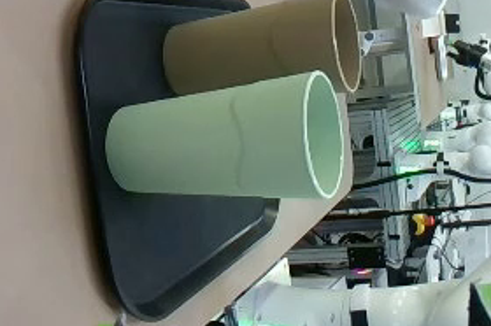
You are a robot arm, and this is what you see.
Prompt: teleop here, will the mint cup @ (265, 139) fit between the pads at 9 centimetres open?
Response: Yes

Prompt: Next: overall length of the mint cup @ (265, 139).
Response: Approximately 16.9 centimetres

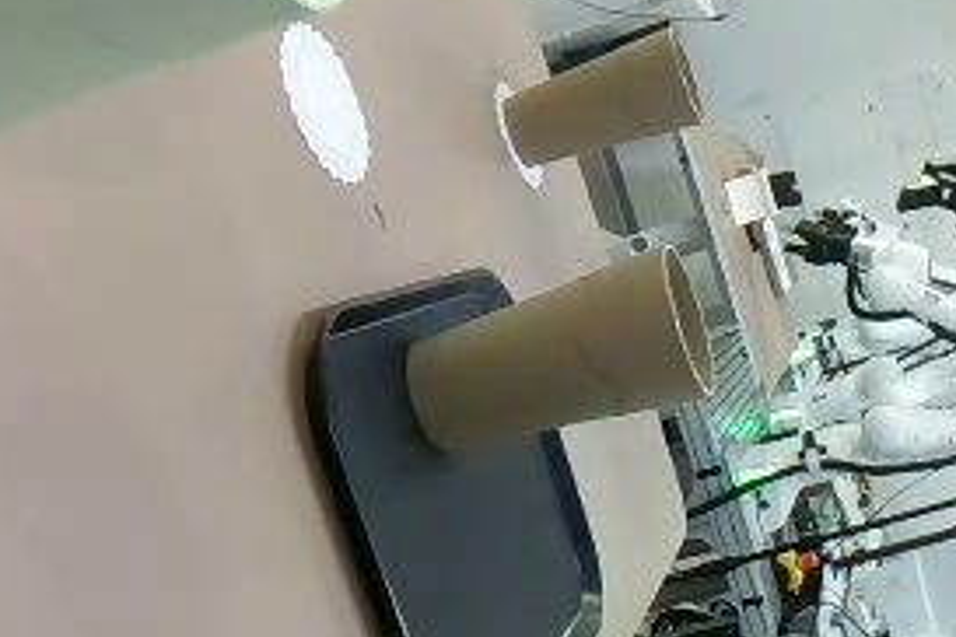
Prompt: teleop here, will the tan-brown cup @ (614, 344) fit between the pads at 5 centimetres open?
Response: No

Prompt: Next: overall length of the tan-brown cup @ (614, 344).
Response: Approximately 16.0 centimetres

